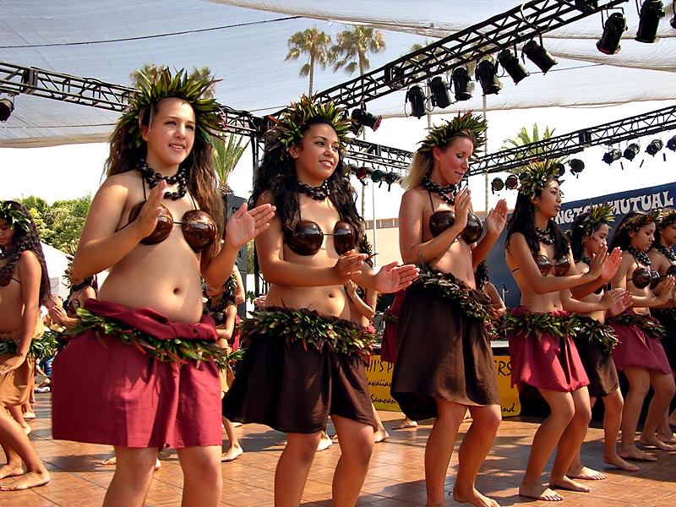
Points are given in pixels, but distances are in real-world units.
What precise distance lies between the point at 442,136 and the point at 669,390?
3286 millimetres

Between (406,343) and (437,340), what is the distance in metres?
0.17

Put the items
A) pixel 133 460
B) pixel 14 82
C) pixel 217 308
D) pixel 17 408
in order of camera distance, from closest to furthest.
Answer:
pixel 133 460 → pixel 217 308 → pixel 17 408 → pixel 14 82

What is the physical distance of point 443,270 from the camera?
3701 millimetres

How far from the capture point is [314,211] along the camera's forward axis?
3346mm

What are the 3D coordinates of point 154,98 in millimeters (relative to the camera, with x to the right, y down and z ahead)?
(-723, -610, 2738)

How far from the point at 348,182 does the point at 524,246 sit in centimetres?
141

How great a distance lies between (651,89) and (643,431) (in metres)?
9.35

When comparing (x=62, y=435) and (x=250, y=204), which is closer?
(x=62, y=435)

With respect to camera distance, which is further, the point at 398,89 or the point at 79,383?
the point at 398,89

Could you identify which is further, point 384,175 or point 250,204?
point 384,175

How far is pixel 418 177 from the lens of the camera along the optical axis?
4.05 m

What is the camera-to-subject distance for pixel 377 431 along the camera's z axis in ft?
21.0

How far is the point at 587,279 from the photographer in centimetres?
424

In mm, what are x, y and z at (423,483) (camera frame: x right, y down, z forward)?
(559, 1500, 4531)

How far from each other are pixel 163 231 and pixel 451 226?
1694mm

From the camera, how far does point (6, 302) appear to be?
15.1 ft

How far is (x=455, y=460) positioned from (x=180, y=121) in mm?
3657

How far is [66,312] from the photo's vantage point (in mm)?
6180

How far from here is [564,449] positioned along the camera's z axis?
434 centimetres

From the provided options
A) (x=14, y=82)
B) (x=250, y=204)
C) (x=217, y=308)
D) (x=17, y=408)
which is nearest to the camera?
(x=250, y=204)

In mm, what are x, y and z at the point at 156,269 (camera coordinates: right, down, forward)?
(-660, 60, 2533)

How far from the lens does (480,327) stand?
3.69 meters
